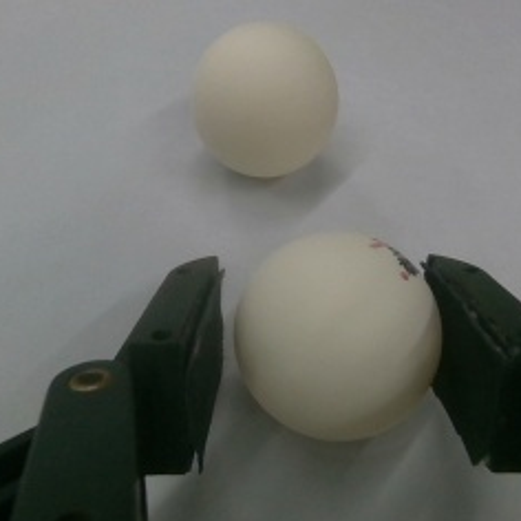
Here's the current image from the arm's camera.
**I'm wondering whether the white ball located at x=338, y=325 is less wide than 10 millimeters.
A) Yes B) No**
B

